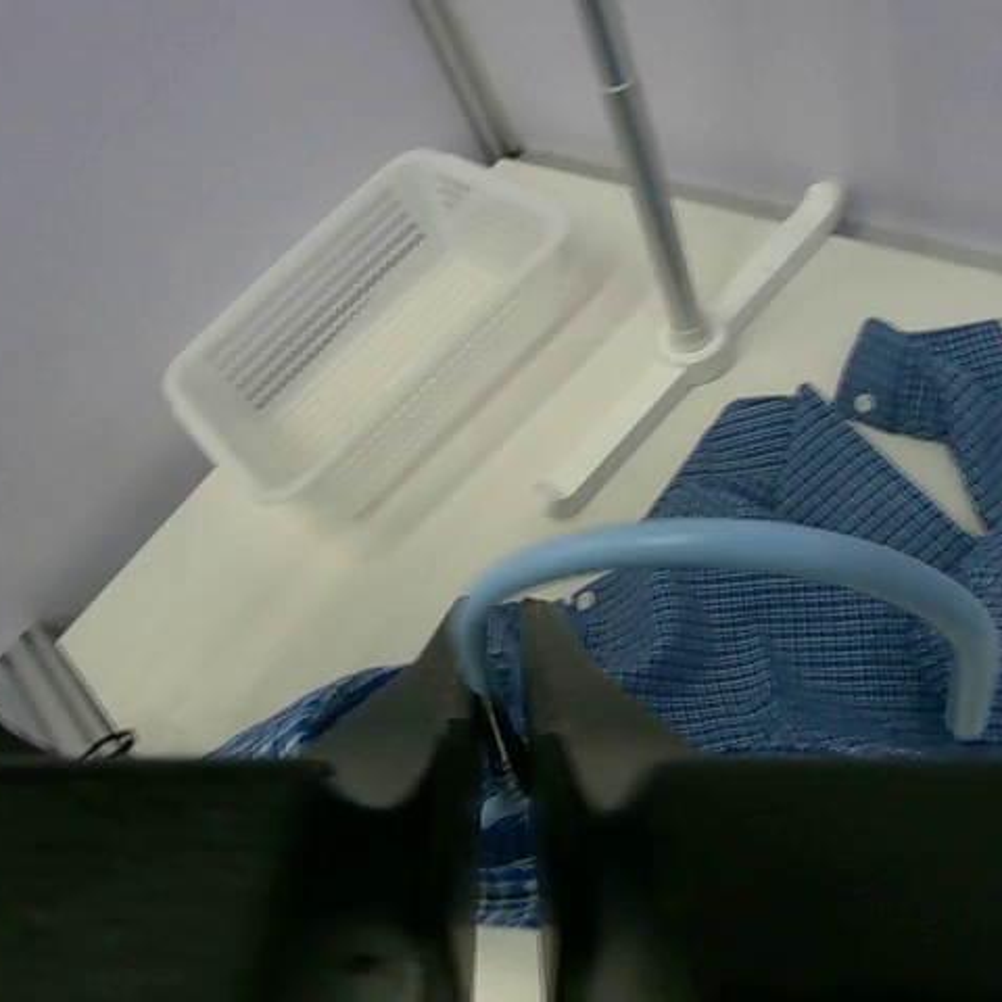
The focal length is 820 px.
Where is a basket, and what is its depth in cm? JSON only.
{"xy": [358, 353], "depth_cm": 84.3}
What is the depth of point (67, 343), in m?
0.736
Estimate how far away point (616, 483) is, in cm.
63.6
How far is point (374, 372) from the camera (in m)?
0.818
